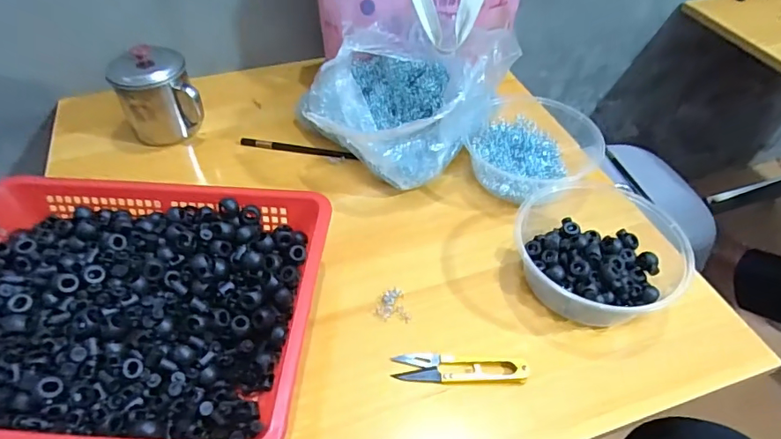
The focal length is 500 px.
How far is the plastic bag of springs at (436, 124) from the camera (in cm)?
53.9
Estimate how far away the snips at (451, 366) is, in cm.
40.4
